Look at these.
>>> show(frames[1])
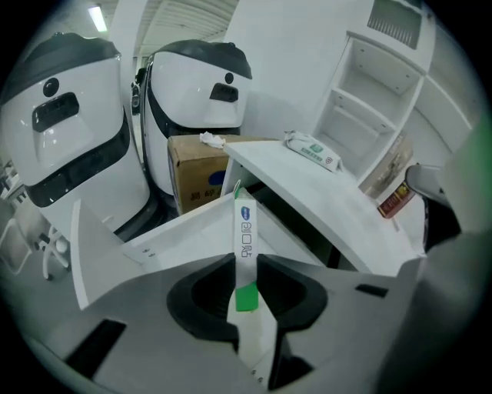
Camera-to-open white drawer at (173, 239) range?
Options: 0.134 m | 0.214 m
0.214 m
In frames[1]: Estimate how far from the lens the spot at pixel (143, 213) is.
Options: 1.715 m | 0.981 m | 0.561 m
0.561 m
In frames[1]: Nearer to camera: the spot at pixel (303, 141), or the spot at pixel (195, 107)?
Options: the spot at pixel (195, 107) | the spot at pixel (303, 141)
the spot at pixel (303, 141)
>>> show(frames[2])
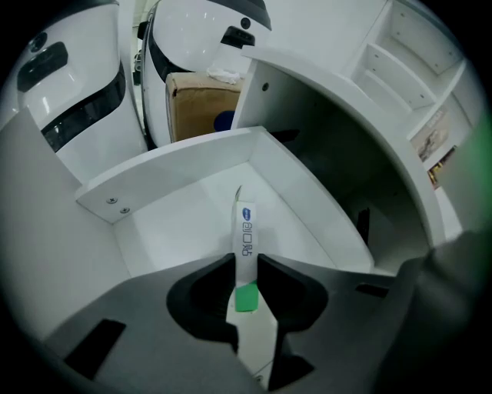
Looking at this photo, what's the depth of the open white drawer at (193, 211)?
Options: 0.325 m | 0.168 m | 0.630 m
0.168 m
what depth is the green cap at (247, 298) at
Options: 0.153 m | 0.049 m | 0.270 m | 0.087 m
0.087 m
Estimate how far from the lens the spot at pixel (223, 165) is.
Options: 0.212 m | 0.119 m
0.212 m
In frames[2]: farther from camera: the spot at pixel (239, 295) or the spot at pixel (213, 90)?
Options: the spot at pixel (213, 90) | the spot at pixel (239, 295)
the spot at pixel (213, 90)
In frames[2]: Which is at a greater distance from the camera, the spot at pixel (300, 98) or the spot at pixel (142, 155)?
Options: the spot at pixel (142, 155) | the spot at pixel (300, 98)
the spot at pixel (300, 98)
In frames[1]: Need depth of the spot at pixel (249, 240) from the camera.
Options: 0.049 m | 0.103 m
0.103 m
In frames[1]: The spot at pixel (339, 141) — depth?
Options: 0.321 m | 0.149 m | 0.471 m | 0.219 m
0.471 m
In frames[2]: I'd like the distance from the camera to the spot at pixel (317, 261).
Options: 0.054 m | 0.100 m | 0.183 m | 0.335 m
0.183 m
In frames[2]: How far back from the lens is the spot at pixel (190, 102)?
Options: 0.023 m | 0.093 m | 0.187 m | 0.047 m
0.187 m
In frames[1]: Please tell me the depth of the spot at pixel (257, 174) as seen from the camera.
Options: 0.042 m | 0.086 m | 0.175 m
0.175 m
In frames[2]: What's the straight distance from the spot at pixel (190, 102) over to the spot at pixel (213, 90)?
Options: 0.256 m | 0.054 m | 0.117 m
0.054 m
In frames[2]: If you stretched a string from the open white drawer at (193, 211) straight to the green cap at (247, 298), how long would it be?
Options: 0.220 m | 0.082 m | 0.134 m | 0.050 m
0.134 m
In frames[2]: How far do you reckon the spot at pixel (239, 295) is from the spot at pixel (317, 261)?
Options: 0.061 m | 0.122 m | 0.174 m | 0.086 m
0.174 m
